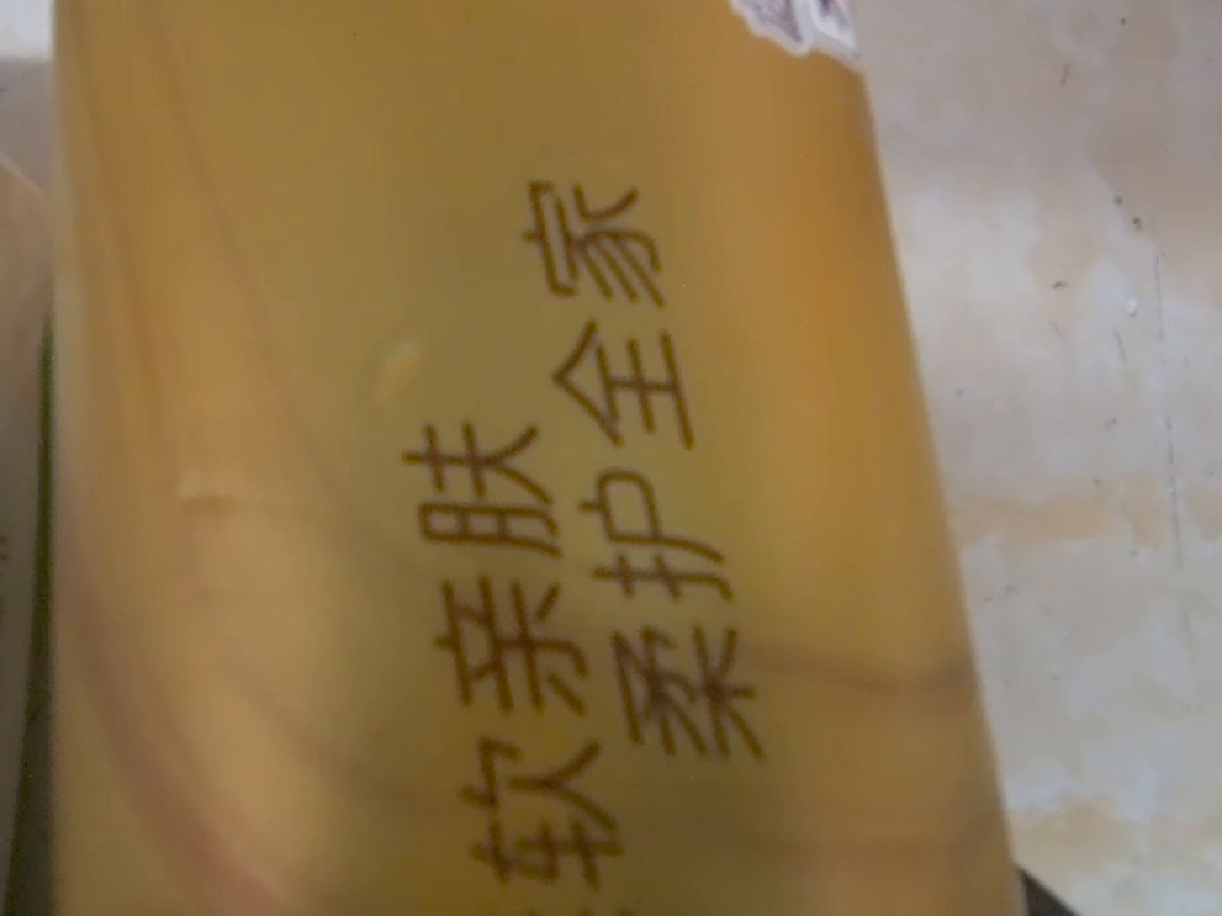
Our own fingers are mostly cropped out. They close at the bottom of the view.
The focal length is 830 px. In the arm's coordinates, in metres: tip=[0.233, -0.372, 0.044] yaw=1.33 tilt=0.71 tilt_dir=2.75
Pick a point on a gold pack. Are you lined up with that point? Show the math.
Gold pack: at (482, 477)
Spot straight below the gripper: (521, 837)
Gap right in the picture ≈ -0.011 m
Gap up in the picture ≈ 0.038 m
Picture right, in the arm's axes = (cos(yaw), sin(yaw)) = (cos(1.33), sin(1.33)) = (0.238, 0.971)
Picture up, in the arm's axes = (-sin(yaw), cos(yaw)) = (-0.971, 0.238)
Move = gap right × picture right + gap up × picture up = -0.011 × (0.238, 0.971) + 0.038 × (-0.971, 0.238) = (-0.040, -0.002) m
Target = tip + move = (0.233, -0.372) + (-0.040, -0.002) = (0.193, -0.374) m
Distance to move = √((-0.040)² + (-0.002)²) = 0.040 m
Lined up (within 0.02 m)? 0.040 ≥ 0.02, so no
